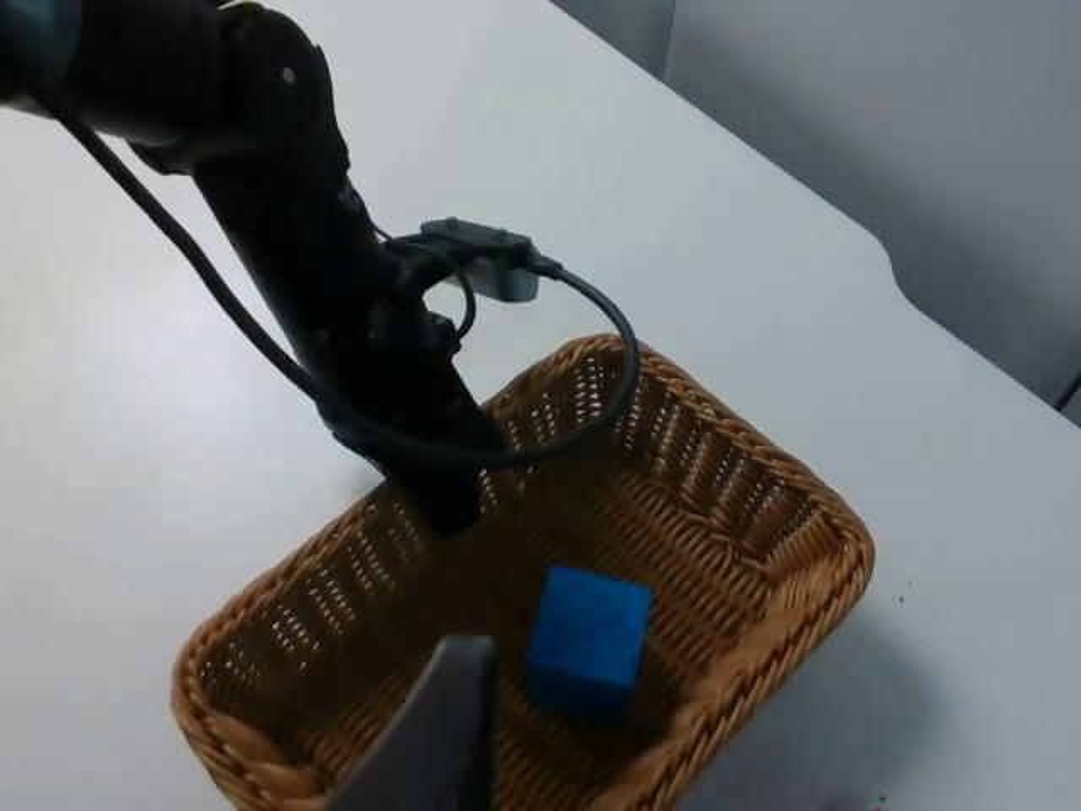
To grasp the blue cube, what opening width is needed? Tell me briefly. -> Edge to edge, the blue cube spans 0.049 meters.
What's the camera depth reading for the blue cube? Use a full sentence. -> The picture puts the blue cube at a depth of 0.462 meters.
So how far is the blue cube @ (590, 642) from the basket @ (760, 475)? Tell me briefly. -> Straight-line distance, the blue cube to the basket: 0.131 meters.
